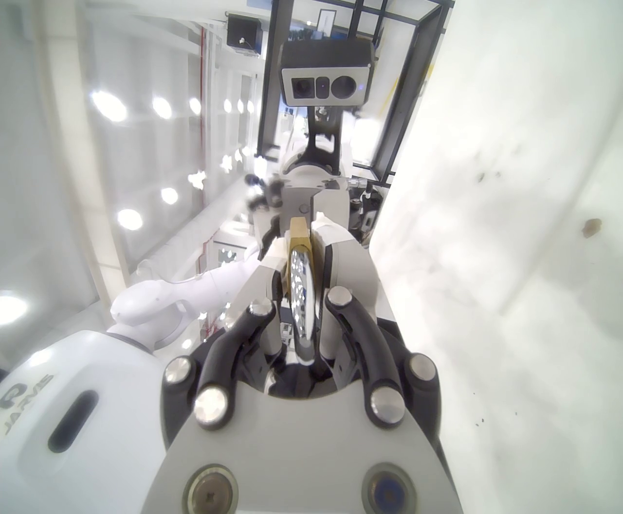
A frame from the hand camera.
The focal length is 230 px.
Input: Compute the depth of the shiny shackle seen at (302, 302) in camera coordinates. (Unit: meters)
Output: Somewhere near 0.100m.
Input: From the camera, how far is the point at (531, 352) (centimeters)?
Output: The point at (531, 352) sits about 16.6cm away.
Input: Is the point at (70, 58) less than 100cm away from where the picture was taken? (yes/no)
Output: No.
